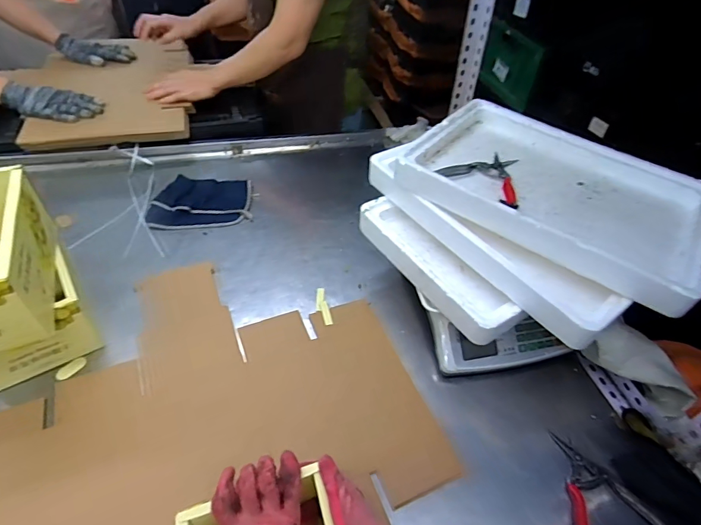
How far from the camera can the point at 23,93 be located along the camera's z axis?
0.968 metres

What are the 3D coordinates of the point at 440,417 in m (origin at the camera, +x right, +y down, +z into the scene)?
(0.130, 0.221, 0.598)

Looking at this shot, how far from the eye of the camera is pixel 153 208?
2.862 feet

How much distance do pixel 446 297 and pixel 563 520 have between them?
1.010 feet

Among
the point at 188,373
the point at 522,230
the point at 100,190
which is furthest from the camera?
the point at 100,190

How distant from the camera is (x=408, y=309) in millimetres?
728

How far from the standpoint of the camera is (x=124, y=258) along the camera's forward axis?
783 millimetres

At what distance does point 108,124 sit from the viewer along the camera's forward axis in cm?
98.6

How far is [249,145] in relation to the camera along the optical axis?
1080 mm

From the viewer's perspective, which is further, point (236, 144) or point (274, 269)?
point (236, 144)

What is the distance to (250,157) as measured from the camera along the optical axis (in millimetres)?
1056

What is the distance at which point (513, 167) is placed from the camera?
70.3 centimetres

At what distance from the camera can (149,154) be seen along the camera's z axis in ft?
3.241

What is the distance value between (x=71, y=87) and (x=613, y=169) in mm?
1193

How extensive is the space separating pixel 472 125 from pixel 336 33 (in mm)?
463

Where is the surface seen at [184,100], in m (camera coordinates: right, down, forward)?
(-0.395, -0.388, 1.050)

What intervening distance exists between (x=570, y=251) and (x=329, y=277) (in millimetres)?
407

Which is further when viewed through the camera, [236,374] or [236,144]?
[236,144]

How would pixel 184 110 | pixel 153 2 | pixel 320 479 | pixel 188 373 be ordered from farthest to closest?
pixel 153 2, pixel 184 110, pixel 188 373, pixel 320 479

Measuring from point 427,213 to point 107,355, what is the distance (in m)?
0.518

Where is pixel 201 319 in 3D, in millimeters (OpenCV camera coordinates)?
(-238, 92, 707)

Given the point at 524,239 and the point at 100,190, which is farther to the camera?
the point at 100,190

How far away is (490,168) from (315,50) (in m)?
0.665
